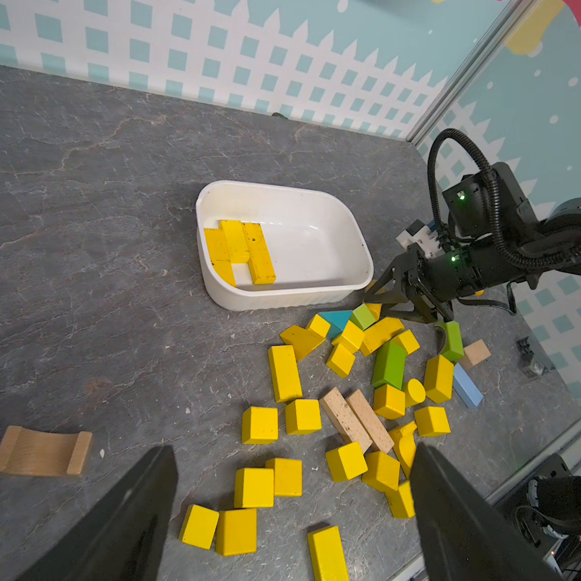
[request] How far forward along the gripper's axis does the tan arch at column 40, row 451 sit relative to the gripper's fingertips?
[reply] 115mm
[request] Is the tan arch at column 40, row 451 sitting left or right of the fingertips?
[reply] left
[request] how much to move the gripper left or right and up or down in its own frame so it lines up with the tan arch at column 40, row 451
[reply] 203mm to the left, 146mm down
